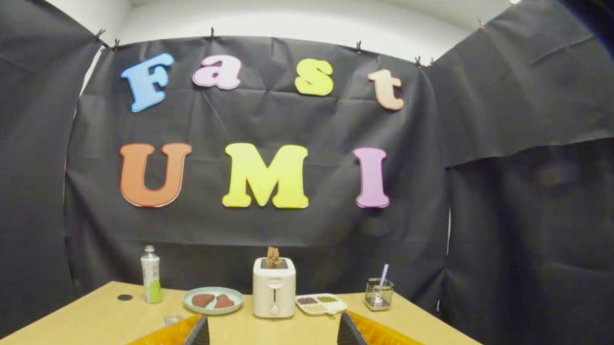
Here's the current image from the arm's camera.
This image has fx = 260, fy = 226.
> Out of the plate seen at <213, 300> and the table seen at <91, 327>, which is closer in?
table
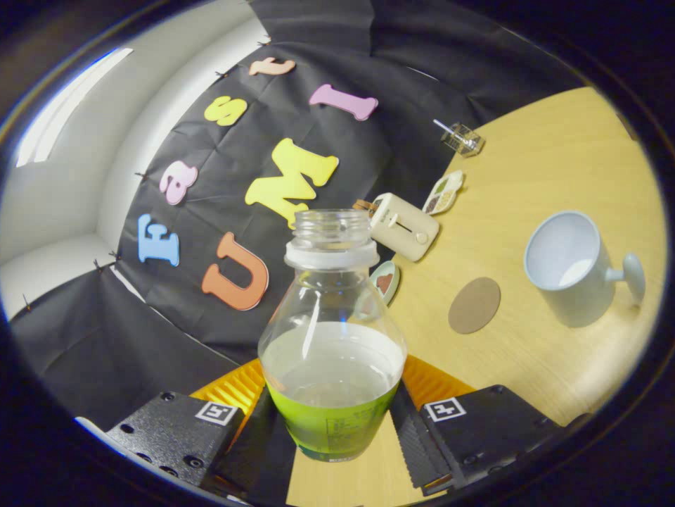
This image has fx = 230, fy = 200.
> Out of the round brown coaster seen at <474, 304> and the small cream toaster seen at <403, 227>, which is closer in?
round brown coaster
